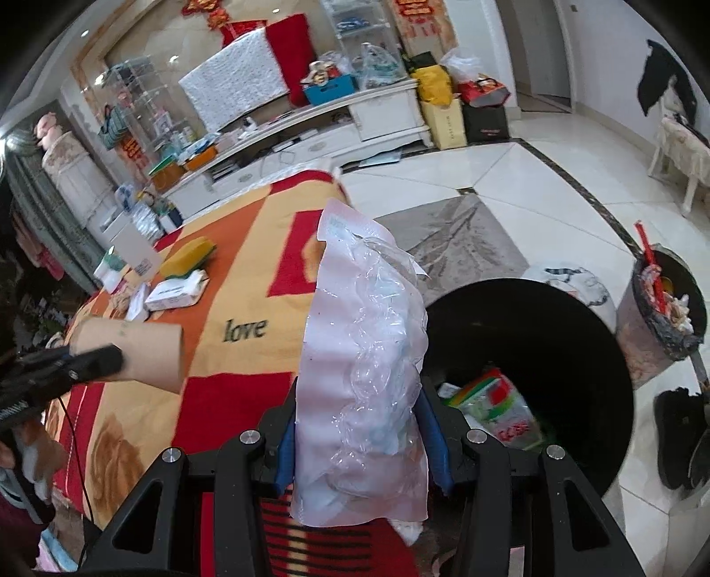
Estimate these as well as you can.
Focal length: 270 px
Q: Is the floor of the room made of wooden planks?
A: No, it is not.
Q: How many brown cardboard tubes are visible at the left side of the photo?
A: There is one brown cardboard tube at the left side of the photo.
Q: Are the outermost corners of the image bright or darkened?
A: The outermost corners of the image are darkened.
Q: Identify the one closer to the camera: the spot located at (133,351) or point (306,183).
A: the spot located at (133,351)
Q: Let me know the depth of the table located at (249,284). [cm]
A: 28.5 centimeters
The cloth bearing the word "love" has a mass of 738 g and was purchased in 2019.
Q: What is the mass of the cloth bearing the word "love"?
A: The mass of the cloth is 738 g.
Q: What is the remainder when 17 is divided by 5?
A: The remainder when 17 is divided by 5 is 2.
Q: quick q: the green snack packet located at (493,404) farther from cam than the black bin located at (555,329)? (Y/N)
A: Y
